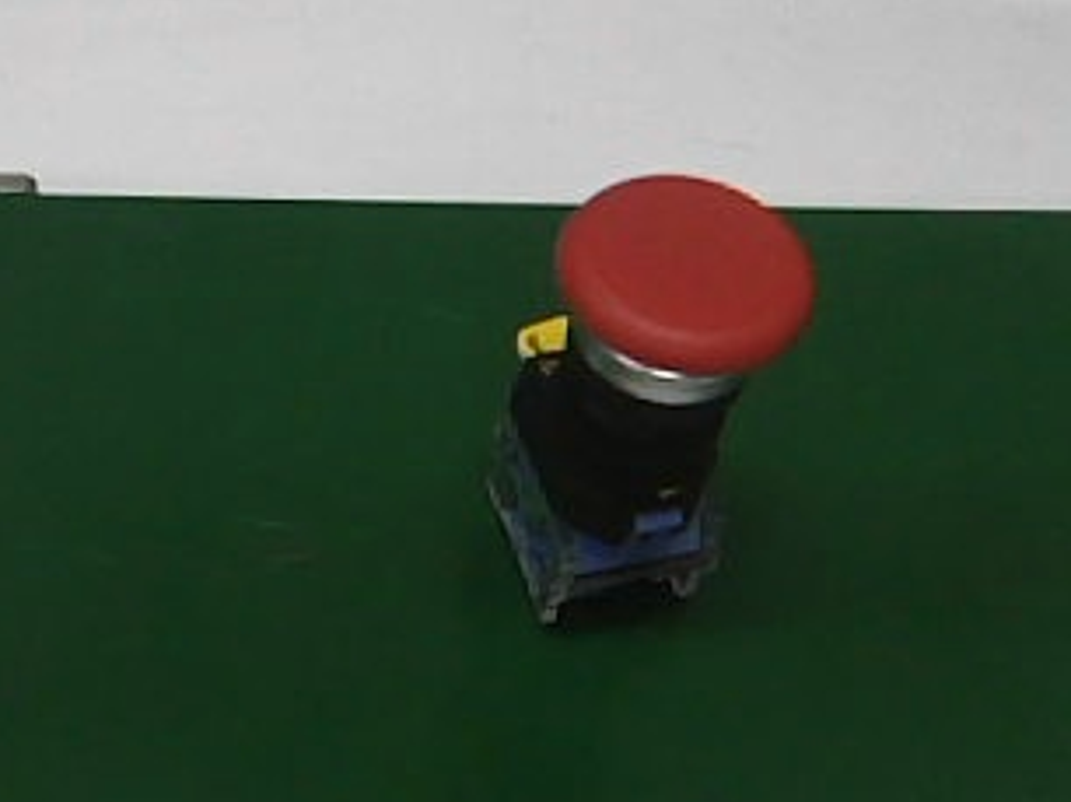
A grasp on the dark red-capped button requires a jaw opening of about 37 mm.
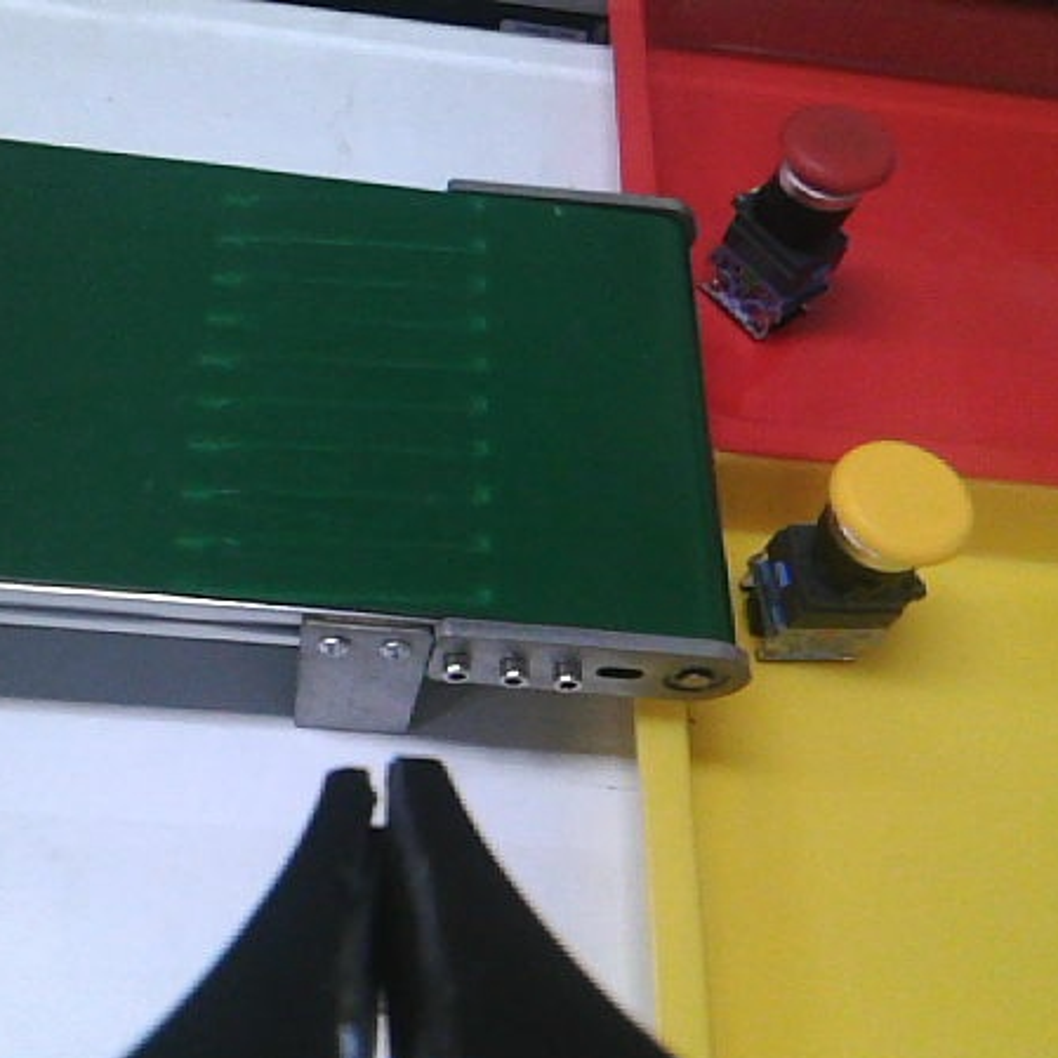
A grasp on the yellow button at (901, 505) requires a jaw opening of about 37 mm.
